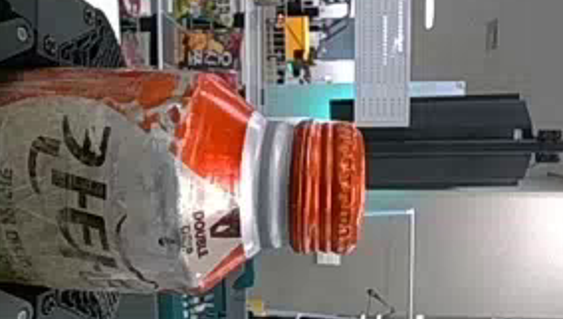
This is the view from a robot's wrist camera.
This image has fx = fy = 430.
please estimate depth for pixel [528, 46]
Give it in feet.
11.2 feet
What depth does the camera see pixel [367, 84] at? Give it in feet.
5.1 feet
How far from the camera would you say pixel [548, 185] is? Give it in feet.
7.9 feet
